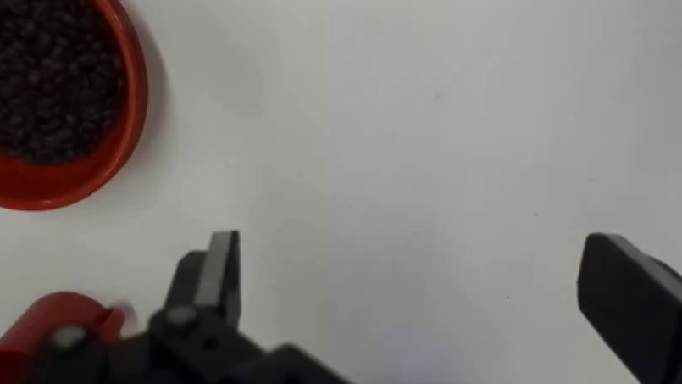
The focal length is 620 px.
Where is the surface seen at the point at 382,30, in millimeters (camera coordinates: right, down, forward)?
(25, -99, 382)

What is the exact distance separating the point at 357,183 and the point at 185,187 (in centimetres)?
12.1

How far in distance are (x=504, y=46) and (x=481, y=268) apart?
149 millimetres

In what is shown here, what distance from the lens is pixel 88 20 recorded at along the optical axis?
1.223 ft

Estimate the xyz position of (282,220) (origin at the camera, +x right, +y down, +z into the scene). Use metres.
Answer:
(-0.041, 0.020, 0.434)

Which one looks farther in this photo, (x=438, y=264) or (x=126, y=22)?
(x=438, y=264)

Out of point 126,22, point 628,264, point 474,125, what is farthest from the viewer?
point 474,125

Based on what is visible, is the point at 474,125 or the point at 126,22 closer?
the point at 126,22

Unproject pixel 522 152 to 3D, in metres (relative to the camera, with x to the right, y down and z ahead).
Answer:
(0.113, -0.025, 0.402)

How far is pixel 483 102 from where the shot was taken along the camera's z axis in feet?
1.288

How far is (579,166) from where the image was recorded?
40.2cm

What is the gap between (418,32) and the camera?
1.248 feet

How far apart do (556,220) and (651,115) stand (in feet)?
0.275

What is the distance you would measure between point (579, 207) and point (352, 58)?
17.4cm

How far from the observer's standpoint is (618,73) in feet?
1.247

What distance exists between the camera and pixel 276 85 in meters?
0.400

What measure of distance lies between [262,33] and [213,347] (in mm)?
312

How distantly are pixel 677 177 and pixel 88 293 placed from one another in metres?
0.419

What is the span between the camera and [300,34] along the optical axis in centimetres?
38.7

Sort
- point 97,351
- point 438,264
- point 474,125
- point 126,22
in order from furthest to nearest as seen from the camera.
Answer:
point 438,264 → point 474,125 → point 126,22 → point 97,351

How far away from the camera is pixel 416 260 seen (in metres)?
0.436

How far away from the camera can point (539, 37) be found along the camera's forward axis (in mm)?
376

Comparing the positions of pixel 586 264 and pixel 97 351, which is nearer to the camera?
pixel 97 351
